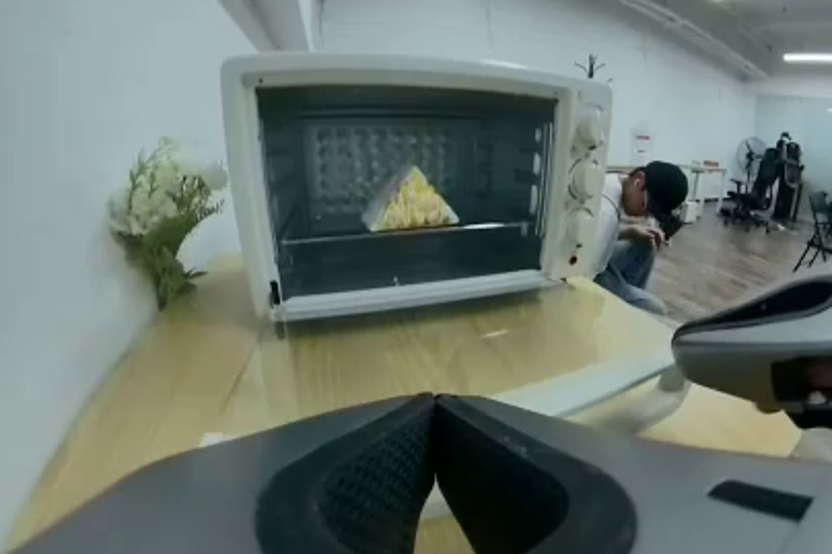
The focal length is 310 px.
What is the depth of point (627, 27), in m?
3.023
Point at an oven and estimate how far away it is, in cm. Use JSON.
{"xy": [400, 264], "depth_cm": 37.4}
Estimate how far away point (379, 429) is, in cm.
8.1
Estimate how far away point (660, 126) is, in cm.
348.1
